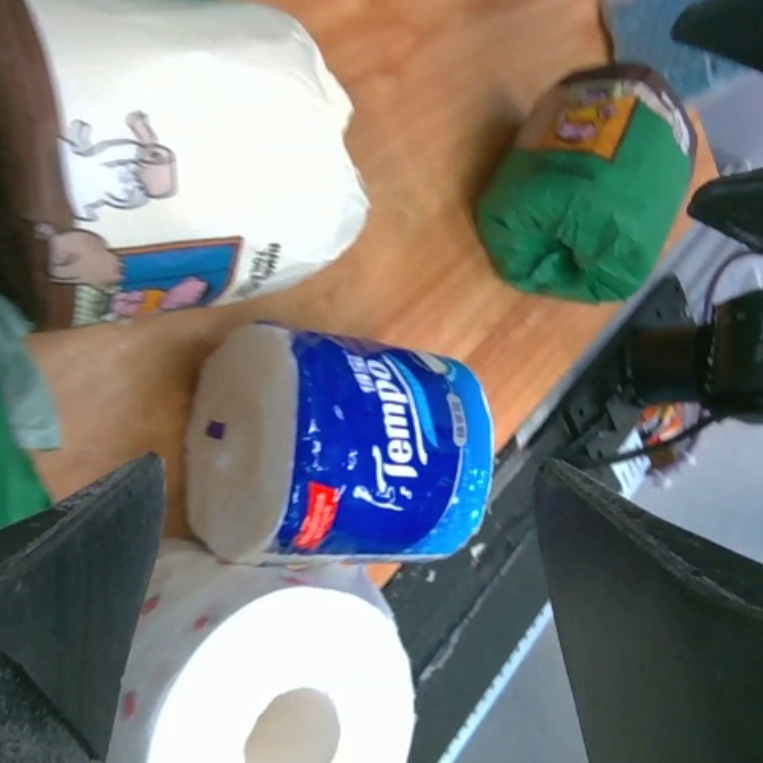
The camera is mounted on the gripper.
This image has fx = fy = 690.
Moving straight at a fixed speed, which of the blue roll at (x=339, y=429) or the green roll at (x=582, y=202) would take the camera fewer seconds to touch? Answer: the blue roll
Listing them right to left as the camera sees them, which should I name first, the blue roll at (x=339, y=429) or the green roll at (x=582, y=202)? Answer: the green roll
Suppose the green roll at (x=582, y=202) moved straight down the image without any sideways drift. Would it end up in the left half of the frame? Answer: no
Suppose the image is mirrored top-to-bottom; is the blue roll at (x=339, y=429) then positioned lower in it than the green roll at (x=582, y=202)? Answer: no
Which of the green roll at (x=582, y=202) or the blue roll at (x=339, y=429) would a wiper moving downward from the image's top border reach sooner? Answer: the green roll
